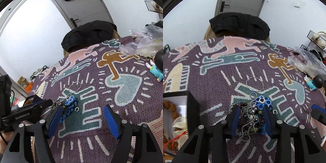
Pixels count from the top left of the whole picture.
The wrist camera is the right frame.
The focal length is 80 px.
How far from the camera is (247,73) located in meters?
0.235

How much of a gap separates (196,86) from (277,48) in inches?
18.19

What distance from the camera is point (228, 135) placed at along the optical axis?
2.44 inches

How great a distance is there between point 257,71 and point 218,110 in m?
0.168

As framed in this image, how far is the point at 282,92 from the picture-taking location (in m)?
0.215

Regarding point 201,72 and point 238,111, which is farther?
point 201,72

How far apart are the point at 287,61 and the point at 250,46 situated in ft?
0.677

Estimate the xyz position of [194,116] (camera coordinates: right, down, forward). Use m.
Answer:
(-0.090, 0.058, 0.106)

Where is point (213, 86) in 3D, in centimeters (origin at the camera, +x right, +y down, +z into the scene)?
(-7.7, 1.1, 18.5)

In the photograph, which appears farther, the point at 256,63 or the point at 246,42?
the point at 246,42

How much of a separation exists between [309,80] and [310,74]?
39mm

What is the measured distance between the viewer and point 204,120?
129 mm

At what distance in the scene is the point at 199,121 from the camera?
4.82 inches

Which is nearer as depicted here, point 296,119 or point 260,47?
point 296,119

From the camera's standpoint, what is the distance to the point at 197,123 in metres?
0.108

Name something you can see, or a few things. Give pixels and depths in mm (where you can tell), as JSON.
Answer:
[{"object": "grey door", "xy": [240, 6]}, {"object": "plastic bag", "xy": [306, 62]}, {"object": "purple cloth", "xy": [212, 95], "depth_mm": 170}, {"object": "black box", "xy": [191, 100], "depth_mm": 108}, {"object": "small doll", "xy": [314, 82], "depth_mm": 231}]

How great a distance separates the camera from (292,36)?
723 millimetres

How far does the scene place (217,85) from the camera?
0.189m
